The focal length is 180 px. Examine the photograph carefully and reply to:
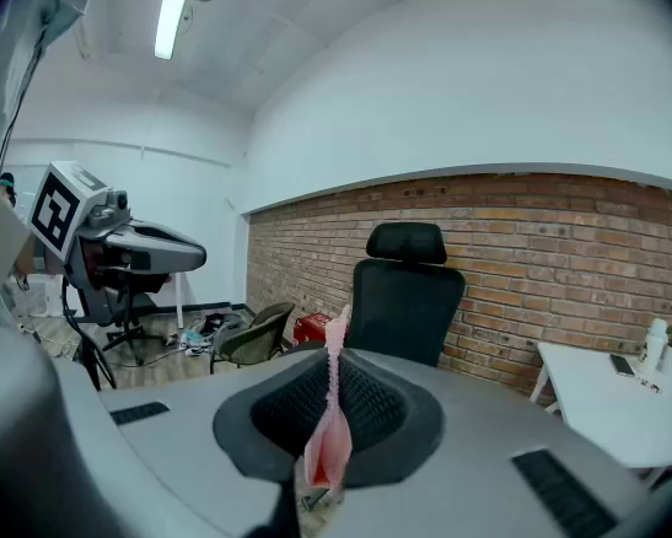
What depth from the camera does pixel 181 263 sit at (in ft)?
0.501

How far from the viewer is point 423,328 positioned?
2.599 ft

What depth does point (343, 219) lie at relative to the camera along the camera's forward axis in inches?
52.25

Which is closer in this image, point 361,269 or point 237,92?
point 361,269

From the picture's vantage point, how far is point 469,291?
76.8 cm

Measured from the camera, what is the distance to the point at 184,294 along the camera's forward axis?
7.308ft

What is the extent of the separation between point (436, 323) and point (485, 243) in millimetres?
428

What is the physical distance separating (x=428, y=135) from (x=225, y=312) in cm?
312.4

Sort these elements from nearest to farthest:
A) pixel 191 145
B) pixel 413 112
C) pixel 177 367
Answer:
pixel 413 112 < pixel 177 367 < pixel 191 145

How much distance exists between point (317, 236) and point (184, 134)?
2.664 meters

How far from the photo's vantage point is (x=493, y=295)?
0.692m

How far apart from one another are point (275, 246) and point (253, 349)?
1.310 meters

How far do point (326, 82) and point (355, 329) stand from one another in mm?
2042

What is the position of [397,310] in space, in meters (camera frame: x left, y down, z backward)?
(-0.298, 0.202, -0.875)

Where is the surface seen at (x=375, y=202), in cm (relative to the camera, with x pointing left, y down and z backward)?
(-25.5, -42.9, -113.4)

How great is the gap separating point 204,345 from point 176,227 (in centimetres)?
165.6

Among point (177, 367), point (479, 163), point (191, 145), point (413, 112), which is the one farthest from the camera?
point (191, 145)

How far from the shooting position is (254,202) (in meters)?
2.131

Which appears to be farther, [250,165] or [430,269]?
[250,165]

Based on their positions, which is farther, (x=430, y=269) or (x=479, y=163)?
(x=430, y=269)

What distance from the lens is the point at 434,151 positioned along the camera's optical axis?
723 millimetres

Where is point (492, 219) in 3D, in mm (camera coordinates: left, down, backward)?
(-712, -213, -683)

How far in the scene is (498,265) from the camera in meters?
0.677
